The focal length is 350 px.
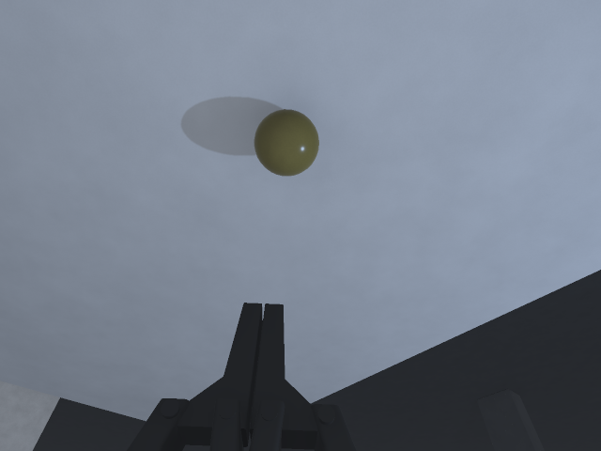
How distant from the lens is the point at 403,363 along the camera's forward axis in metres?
1.875

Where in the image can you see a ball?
[286,142]

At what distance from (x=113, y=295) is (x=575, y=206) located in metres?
0.416

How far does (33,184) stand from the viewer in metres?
0.259

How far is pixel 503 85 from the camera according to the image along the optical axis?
0.679 ft

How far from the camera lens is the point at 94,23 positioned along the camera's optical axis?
188mm

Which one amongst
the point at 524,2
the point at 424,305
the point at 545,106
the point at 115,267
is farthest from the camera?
the point at 424,305

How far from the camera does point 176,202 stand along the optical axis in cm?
26.8

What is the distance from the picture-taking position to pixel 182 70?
0.204 meters

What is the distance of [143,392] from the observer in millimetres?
493

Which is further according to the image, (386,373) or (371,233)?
(386,373)

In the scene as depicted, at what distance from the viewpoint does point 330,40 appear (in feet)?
0.632

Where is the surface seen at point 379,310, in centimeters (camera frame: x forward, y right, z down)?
(35.7, 8.2, 8.8)

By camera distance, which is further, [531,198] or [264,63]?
[531,198]

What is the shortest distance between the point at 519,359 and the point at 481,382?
0.297 meters

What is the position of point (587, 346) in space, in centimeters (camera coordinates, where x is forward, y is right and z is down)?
(173.8, 144.2, 60.7)

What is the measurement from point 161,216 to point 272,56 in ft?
0.502

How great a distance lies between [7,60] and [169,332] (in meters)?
0.287
